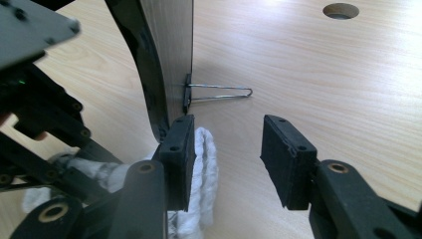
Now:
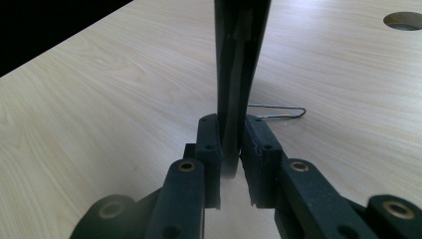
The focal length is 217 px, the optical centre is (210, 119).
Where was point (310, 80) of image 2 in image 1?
[258, 63]
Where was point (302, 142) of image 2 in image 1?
[247, 117]
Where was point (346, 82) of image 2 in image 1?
[289, 64]
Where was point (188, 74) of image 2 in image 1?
hidden
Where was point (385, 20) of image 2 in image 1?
[325, 10]
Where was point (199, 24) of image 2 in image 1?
hidden
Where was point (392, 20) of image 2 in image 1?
[331, 10]
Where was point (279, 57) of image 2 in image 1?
[232, 43]
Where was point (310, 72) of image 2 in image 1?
[258, 56]
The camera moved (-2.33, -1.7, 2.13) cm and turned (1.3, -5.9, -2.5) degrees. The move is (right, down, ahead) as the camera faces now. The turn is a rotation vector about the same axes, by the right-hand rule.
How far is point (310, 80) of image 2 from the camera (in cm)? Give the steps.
In image 1: (258, 63)
Lens distortion: small
Without the rotation = (258, 63) rotated by (-1.3, 5.9, 2.5) degrees = (284, 69)
Parallax in x = 284 − 310 = -26 px
Pixels from centre = 284 − 210 = 74 px
Depth = (focal length × move right − pixels from centre × move ahead) ÷ parallax = (217 × (-2.33) − 74 × 2.13) ÷ (-26) = (-505.61 − 157.62) ÷ (-26) = -663.23 ÷ (-26) = 25.5 cm
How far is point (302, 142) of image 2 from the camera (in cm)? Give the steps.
In image 1: (247, 117)
Lens distortion: small
Without the rotation = (247, 117) rotated by (-1.3, 5.9, 2.5) degrees = (270, 124)
Parallax in x = 270 − 302 = -32 px
Pixels from centre = 270 − 210 = 60 px
Depth = (focal length × move right − pixels from centre × move ahead) ÷ parallax = (217 × (-2.33) − 60 × 2.13) ÷ (-32) = (-505.61 − 127.8) ÷ (-32) = -633.41 ÷ (-32) = 19.8 cm
